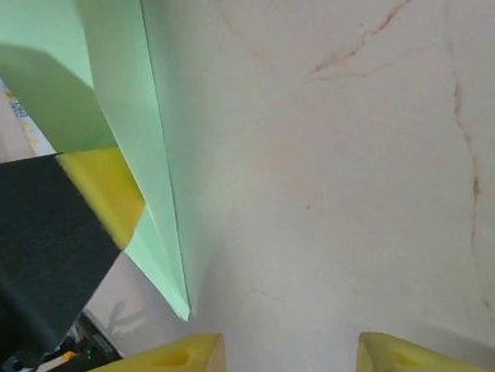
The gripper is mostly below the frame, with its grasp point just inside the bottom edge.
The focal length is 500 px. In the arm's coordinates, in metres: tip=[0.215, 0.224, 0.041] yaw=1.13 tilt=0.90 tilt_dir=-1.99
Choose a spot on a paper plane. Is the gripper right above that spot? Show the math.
Paper plane: pixel (71, 1)
Where the gripper would land: (403, 289)
Gap right in the image ≈ -0.123 m
Gap up in the image ≈ 0.049 m
Image right, in the arm's axes = (cos(yaw), sin(yaw)) = (cos(1.13), sin(1.13)) = (0.427, 0.904)
Image up, in the arm's axes = (-sin(yaw), cos(yaw)) = (-0.904, 0.427)
Move = gap right × image right + gap up × image up = -0.123 × (0.427, 0.904) + 0.049 × (-0.904, 0.427) = (-0.097, -0.090) m
Goal = tip + move = (0.215, 0.224) + (-0.097, -0.090) = (0.118, 0.134) m
Distance to move = √((-0.097)² + (-0.090)²) = 0.132 m
Lined up (within 0.02 m)? 0.132 ≥ 0.02, so no
